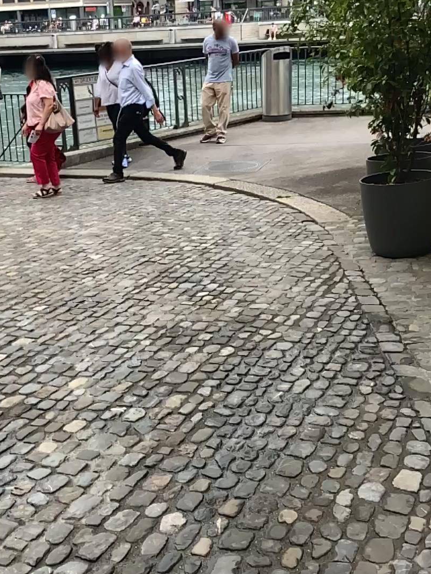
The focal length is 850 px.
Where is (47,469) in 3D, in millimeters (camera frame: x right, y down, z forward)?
(-640, 701, 3231)

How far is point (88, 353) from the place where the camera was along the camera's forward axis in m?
4.40

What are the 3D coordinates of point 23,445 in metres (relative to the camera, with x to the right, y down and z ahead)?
(-0.78, 0.65, 3.43)

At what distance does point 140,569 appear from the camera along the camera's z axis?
262cm

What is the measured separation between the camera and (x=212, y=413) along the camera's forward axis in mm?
3701

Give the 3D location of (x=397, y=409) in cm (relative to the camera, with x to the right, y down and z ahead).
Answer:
(78, 53, 372)

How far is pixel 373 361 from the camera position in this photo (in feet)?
14.0

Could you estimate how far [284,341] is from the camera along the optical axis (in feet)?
14.9

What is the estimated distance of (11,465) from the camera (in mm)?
3266

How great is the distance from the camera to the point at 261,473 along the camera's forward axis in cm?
320

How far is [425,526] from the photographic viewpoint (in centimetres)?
284

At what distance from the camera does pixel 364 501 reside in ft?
9.83
